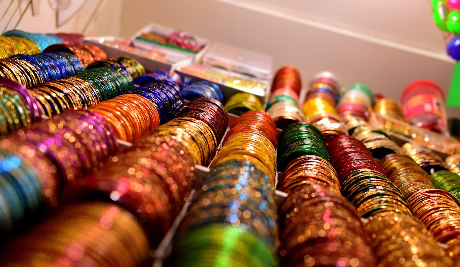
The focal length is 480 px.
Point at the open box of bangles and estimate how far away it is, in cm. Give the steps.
Position in the image: (140, 53)
Endpoints: (84, 39), (188, 64)
Size in the image = √((188 − 84)² + (64 − 39)²) = 107 px
Real size ≈ 18.5 cm
Distance = focal length × real size / size in the image = 480 × 18.5 / 107 = 83.0 cm
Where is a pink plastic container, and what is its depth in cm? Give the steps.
Position in the image: (424, 105)
Endpoints: (411, 82), (441, 132)
Size in the image = √((441 − 411)² + (132 − 82)²) = 58 px
Real size ≈ 11.9 cm
Distance = focal length × real size / size in the image = 480 × 11.9 / 58 = 98.5 cm
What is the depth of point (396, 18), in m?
1.172
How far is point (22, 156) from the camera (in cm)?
44.8
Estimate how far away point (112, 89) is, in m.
0.643
